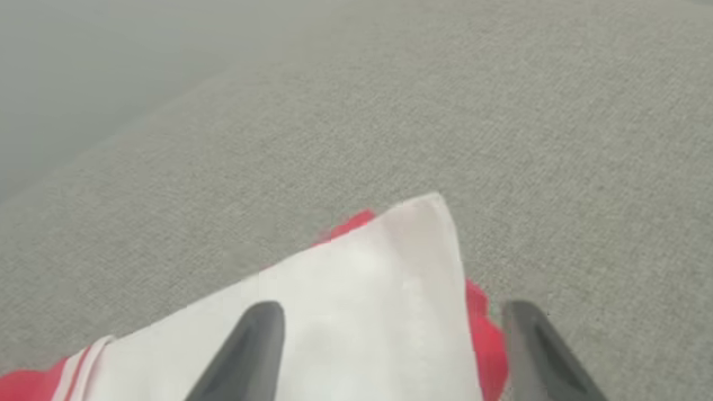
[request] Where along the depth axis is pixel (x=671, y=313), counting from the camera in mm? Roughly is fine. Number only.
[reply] 196
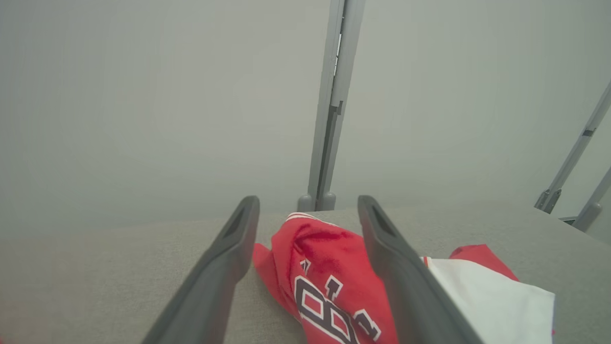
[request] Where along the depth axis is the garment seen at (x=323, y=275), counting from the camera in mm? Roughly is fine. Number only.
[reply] 182
